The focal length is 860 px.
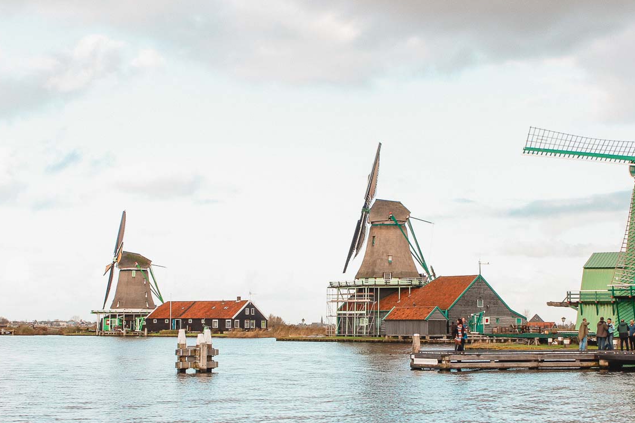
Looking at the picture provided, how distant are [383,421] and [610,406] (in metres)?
6.96

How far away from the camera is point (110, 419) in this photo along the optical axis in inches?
882

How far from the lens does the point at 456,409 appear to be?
78.1 ft

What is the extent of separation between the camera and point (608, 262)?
5200 cm

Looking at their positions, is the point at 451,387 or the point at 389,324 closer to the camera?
the point at 451,387

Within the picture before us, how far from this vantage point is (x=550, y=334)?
66290 millimetres

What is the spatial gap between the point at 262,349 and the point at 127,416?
47532 mm

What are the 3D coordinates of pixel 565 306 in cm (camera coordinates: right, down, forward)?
(1527, 582, 5259)

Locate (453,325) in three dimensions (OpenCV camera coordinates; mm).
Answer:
(11014, 9249, 69078)

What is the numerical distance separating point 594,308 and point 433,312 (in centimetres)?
2139

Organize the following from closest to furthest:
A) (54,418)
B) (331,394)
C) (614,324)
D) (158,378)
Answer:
(54,418) < (331,394) < (158,378) < (614,324)

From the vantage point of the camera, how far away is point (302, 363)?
49.1 meters

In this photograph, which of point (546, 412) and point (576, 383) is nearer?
point (546, 412)

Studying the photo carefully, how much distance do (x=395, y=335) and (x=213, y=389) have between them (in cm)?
4426

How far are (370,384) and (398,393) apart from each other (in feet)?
12.5

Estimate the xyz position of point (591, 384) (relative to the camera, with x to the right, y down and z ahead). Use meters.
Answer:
(9.87, 6.26, 30.81)

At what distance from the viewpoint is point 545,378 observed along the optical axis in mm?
34142

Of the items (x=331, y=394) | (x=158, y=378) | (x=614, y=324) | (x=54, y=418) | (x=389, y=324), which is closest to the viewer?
(x=54, y=418)

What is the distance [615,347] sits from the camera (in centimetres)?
4601

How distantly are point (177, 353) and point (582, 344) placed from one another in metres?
19.9

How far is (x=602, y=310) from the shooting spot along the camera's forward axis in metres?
49.7

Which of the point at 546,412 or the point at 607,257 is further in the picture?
the point at 607,257

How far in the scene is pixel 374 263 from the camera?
79.1m
